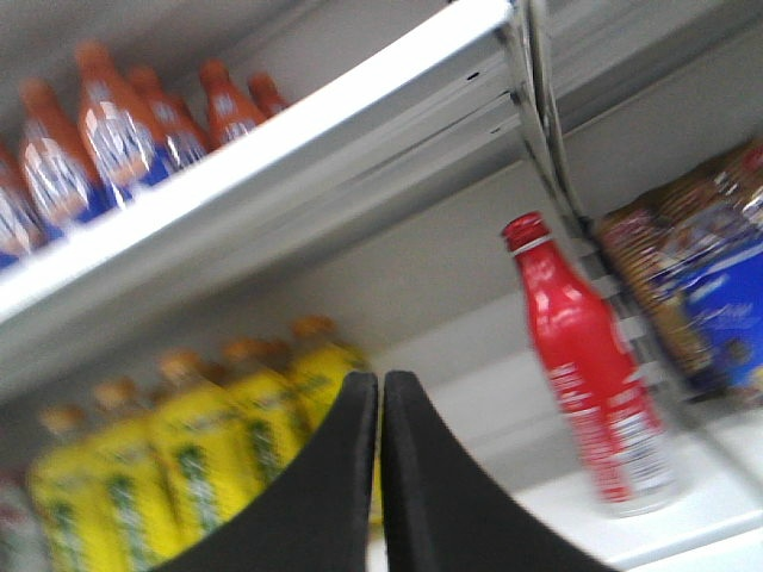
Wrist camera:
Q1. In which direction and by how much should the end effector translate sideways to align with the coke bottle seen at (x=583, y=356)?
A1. right: 12.6 centimetres

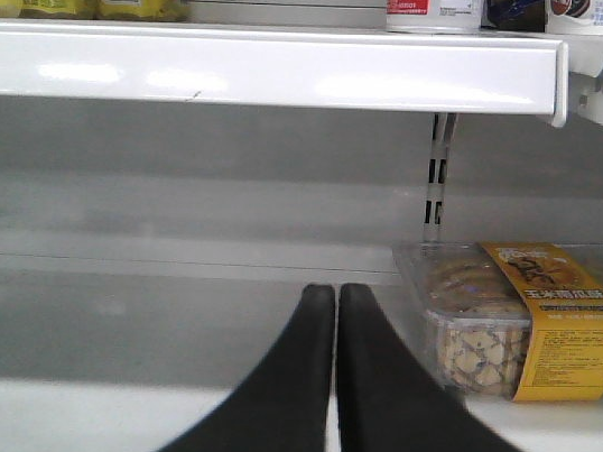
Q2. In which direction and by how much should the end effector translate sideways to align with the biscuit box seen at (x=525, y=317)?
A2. right: 14.0 centimetres

